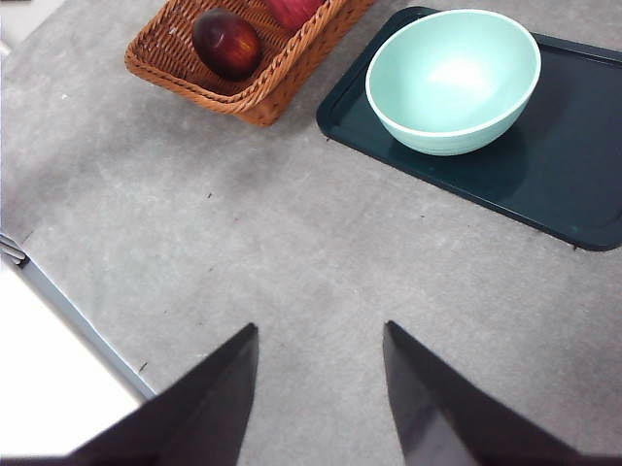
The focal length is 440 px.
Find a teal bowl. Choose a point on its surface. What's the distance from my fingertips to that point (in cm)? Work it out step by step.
Where the fingertips would meet: pixel (322, 337), depth ≈ 12.3 cm
Teal bowl: pixel (450, 82), depth ≈ 37.0 cm
Ahead = object depth − fingertip depth = 37.0 − 12.3 = 24.7 cm
Right of the fingertips ≈ 11.0 cm
Down from the fingertips ≈ -15.6 cm
Straight-line distance = √(ahead² + right² + down²) = √(24.7² + 11.0² + (-15.6)²) = 31.2 cm
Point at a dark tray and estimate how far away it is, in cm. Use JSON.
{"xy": [549, 175], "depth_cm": 31.8}
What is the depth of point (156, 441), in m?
0.070
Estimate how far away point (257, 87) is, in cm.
36.4
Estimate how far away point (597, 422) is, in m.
0.247
